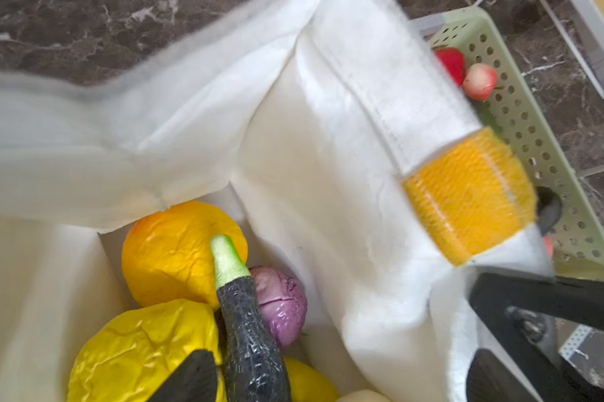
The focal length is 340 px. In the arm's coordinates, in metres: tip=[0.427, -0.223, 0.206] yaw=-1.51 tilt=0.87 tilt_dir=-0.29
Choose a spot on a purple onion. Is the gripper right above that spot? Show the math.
Purple onion: at (282, 302)
Spot straight below the gripper: (260, 337)
Gap right in the picture ~ 0.016 m
Gap up in the picture ~ 0.017 m
Picture right, in the arm's axes = (cos(yaw), sin(yaw)) = (cos(-1.51), sin(-1.51)) = (0.061, -0.998)
Picture up, in the arm's axes = (-sin(yaw), cos(yaw)) = (0.998, 0.061)
Move = gap right * picture right + gap up * picture up = 0.016 * (0.061, -0.998) + 0.017 * (0.998, 0.061) = (0.018, -0.015) m
New position = tip + move = (0.427, -0.223) + (0.018, -0.015) = (0.445, -0.238) m
Distance to move = sqrt(0.018**2 + (-0.015)**2) = 0.023 m
Lined up (within 0.02 m)? 0.023 >= 0.02, so no
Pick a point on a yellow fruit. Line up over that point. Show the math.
Yellow fruit: at (123, 371)
Spot straight below the gripper: (260, 337)
Gap right in the picture ~ -0.064 m
Gap up in the picture ~ -0.010 m
Picture right, in the arm's axes = (cos(yaw), sin(yaw)) = (cos(-1.51), sin(-1.51)) = (0.061, -0.998)
Picture up, in the arm's axes = (-sin(yaw), cos(yaw)) = (0.998, 0.061)
Move = gap right * picture right + gap up * picture up = -0.064 * (0.061, -0.998) + (-0.010) * (0.998, 0.061) = (-0.014, 0.063) m
New position = tip + move = (0.427, -0.223) + (-0.014, 0.063) = (0.413, -0.160) m
Distance to move = sqrt((-0.014)**2 + 0.063**2) = 0.065 m
Lined up before moving (within 0.02 m)? 0.065 >= 0.02, so no
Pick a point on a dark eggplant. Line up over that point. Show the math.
Dark eggplant: at (252, 365)
Spot straight below the gripper: (260, 337)
Gap right in the picture ~ -0.003 m
Gap up in the picture ~ -0.014 m
Picture right, in the arm's axes = (cos(yaw), sin(yaw)) = (cos(-1.51), sin(-1.51)) = (0.061, -0.998)
Picture up, in the arm's axes = (-sin(yaw), cos(yaw)) = (0.998, 0.061)
Move = gap right * picture right + gap up * picture up = -0.003 * (0.061, -0.998) + (-0.014) * (0.998, 0.061) = (-0.014, 0.002) m
New position = tip + move = (0.427, -0.223) + (-0.014, 0.002) = (0.413, -0.221) m
Distance to move = sqrt((-0.014)**2 + 0.002**2) = 0.014 m
Lined up before moving (within 0.02 m)? 0.014 < 0.02, so yes
